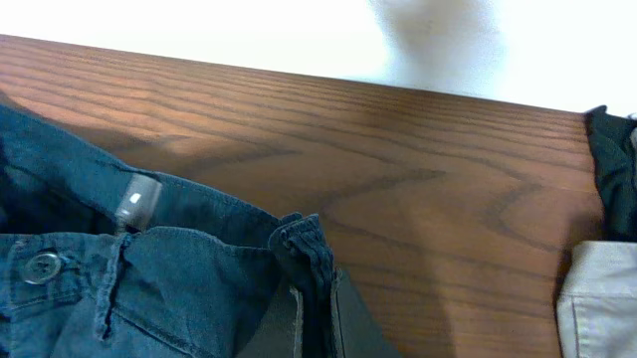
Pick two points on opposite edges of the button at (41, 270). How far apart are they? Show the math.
Physical size ≈ 1.7 cm
Edges: (33, 256), (48, 280)
Size in the image = √((48 − 33)² + (280 − 256)²) = 28 px
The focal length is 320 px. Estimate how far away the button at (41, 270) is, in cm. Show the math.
Depth = focal length × physical size ÷ size in the image = 320 × 1.7 ÷ 28 = 19.4 cm
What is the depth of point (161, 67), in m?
0.259
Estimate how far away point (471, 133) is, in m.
0.255
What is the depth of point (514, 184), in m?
0.248
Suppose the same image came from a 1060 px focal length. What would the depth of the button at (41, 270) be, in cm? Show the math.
Depth = focal length × physical size ÷ size in the image = 1060 × 1.7 ÷ 28 = 64.4 cm
